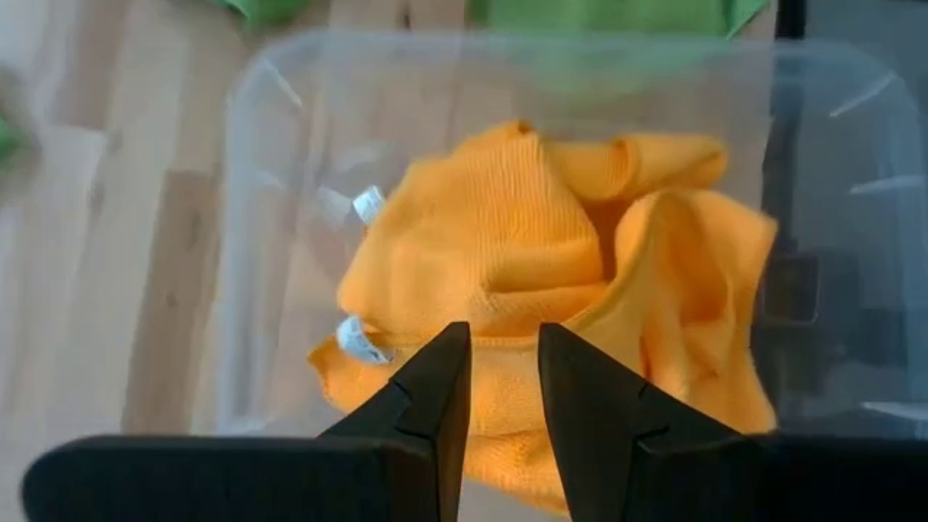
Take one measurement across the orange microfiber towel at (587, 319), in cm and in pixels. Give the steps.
Real size ≈ 18.0 cm
Edges: (338, 301), (747, 332)
Size in pixels = √((747 - 338)² + (332 - 301)²) = 410 px
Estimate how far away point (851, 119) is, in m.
0.333
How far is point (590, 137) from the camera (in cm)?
32.3
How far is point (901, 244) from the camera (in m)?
0.327
